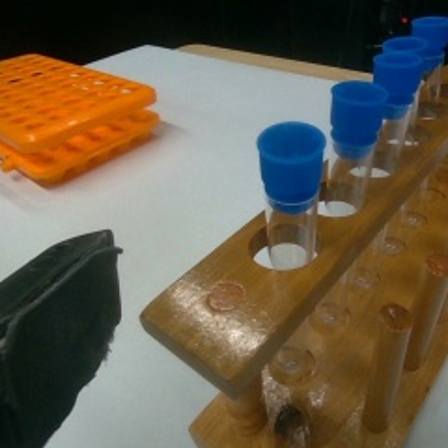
width of the chunky blue cap at (396, 66): 15 mm
direct distance the orange rack at (53, 114)–the chunky blue cap at (396, 66): 296 mm
range to the orange rack at (53, 114): 327 mm
